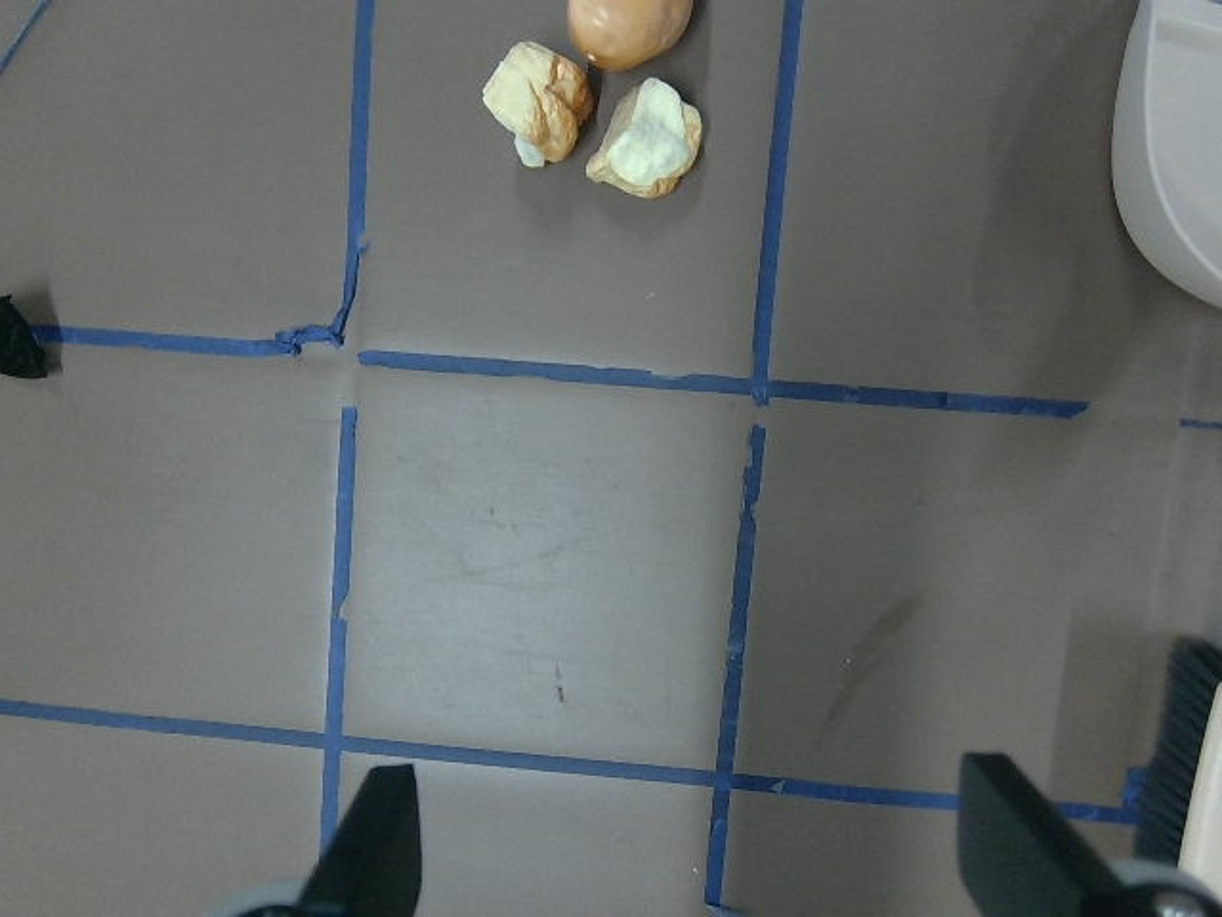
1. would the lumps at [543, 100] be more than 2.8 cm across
yes
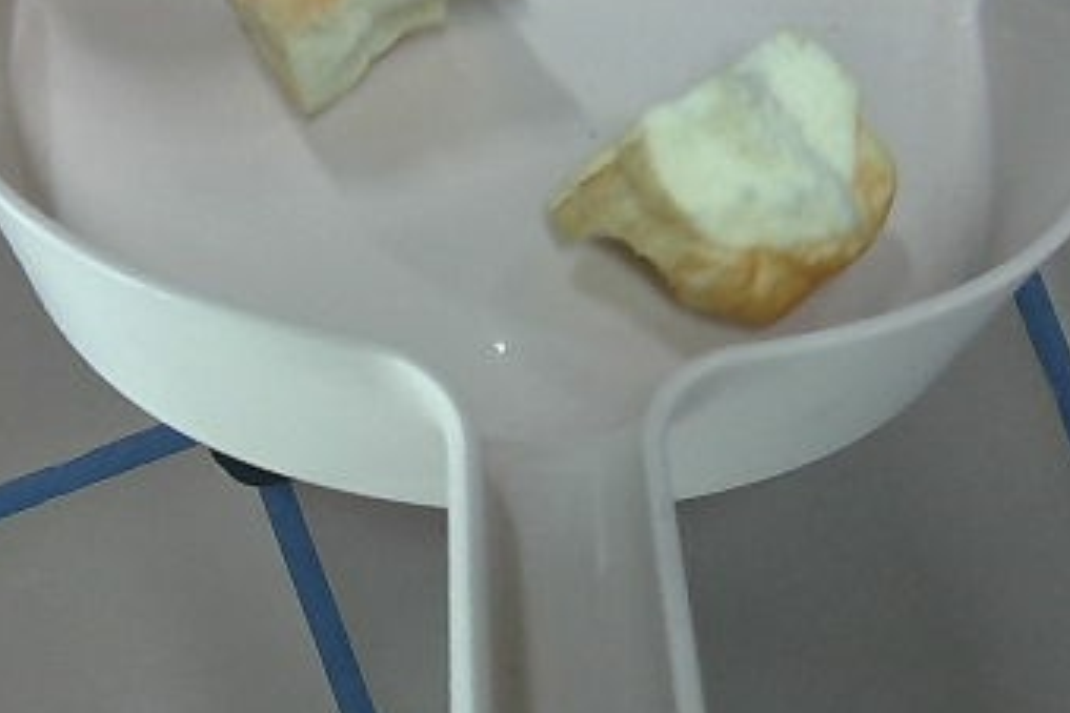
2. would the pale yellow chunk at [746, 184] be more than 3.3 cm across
yes
